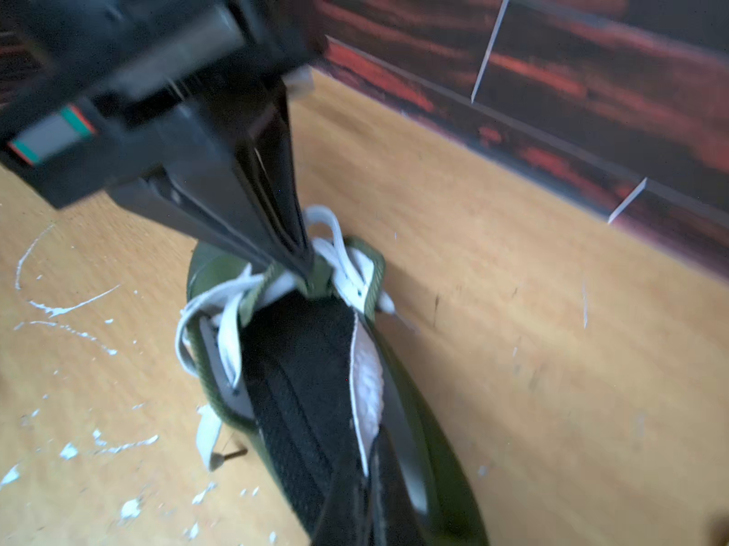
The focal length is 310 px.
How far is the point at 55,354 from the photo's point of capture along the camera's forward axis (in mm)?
198

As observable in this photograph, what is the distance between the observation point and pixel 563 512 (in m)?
0.19

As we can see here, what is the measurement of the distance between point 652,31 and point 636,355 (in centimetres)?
27.8

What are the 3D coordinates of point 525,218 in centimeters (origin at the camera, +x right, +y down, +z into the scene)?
(18.6, -5.9, 36.1)

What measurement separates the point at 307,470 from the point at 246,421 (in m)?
0.04

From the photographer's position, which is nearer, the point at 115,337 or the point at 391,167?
the point at 115,337

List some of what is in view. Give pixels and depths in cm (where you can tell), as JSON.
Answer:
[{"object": "shoe", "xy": [434, 472]}, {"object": "tongue", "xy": [320, 284], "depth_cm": 16.3}, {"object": "insole", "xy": [303, 392]}]

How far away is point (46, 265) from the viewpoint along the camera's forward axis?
23.4 centimetres

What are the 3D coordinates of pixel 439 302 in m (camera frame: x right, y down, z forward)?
(0.065, 0.024, 0.268)

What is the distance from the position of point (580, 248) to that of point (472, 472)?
267 millimetres

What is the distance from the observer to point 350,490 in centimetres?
7.1

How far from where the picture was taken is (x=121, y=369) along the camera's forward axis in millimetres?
198

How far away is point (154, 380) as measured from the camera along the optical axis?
197 mm

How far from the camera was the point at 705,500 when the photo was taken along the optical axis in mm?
204

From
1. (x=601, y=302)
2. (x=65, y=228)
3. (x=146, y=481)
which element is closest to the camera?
(x=146, y=481)

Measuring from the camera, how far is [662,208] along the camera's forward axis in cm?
35.9

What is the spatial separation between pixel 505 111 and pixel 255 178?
1.305 feet

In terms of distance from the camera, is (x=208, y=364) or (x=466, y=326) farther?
(x=466, y=326)
